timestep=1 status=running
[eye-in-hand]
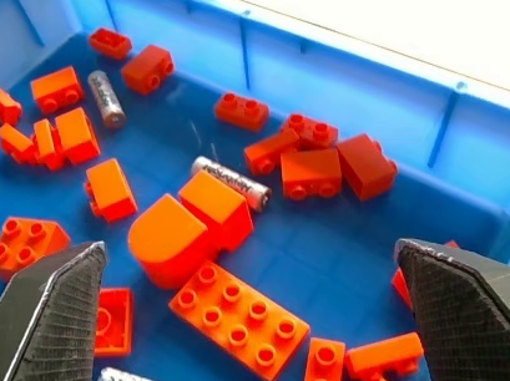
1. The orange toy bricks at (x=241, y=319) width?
Probably around 0.030 meters.
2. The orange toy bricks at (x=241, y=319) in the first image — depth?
That's 0.222 meters.
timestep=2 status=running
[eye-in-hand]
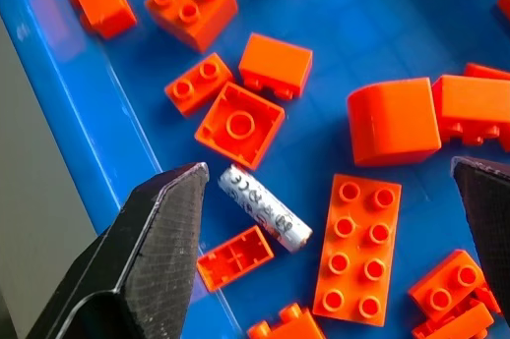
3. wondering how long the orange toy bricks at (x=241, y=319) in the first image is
Best guess, 0.060 meters.
